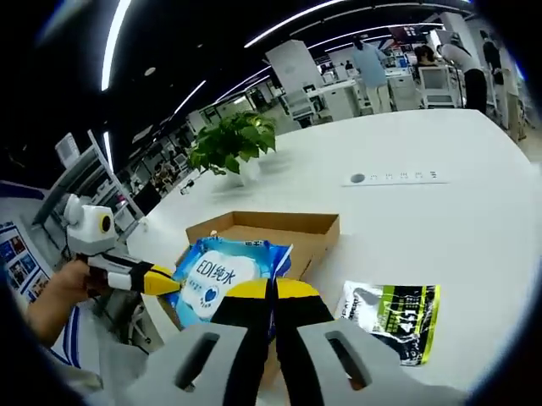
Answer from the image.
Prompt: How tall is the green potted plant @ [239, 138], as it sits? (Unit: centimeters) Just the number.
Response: 25.6

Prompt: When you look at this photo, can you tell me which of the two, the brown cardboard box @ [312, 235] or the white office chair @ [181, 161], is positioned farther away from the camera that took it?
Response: white office chair

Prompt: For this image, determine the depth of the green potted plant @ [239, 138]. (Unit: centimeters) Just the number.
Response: 61.3

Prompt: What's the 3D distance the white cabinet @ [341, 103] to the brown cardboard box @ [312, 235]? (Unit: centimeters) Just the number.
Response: 293.8

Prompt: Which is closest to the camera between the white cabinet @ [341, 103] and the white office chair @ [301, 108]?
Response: white cabinet

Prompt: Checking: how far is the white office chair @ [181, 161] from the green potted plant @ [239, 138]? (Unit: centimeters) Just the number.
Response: 514.8

